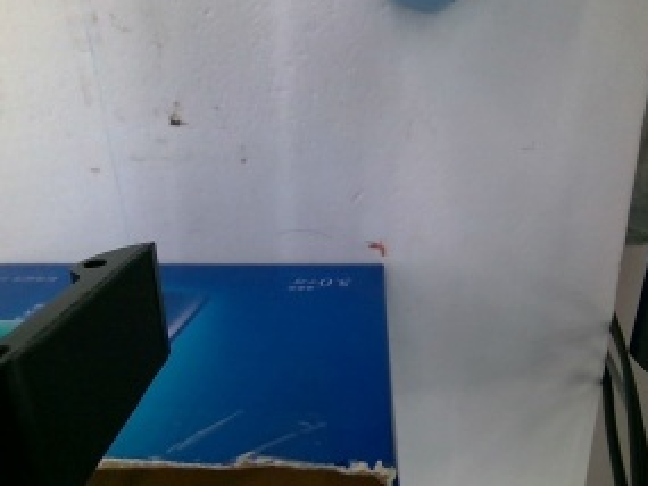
Is the open blue cardboard box near (x=248, y=362) less than 430 mm away from where the picture was taken? True or false?
True.
Tell me how far into the scene the spot at (x=385, y=446) sits, measured from the camera. Report lengths in millimeters. Number only.
154
distance camera the spot at (x=505, y=398)
Report lengths in millimeters. Number only.
324
Of the two, the spot at (x=298, y=262) and the spot at (x=303, y=373), which is closest to the camera?
spot at (x=303, y=373)
At what distance from the camera does the spot at (x=483, y=139) appear in millimeters? Number only.
271
